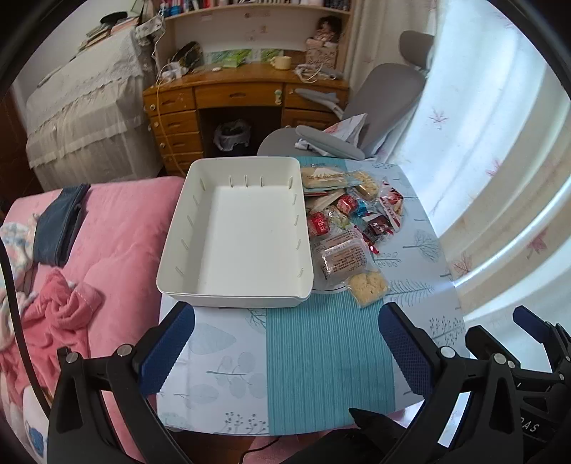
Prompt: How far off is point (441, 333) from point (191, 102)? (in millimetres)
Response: About 1435 millimetres apart.

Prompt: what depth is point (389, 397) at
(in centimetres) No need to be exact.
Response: Estimated at 29 centimetres.

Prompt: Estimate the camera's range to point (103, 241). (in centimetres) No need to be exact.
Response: That's 56 centimetres.

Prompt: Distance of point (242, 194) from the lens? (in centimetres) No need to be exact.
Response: Roughly 51 centimetres.

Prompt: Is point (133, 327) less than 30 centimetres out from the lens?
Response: No.

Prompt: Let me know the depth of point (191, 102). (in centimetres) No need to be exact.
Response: Close to 97 centimetres.

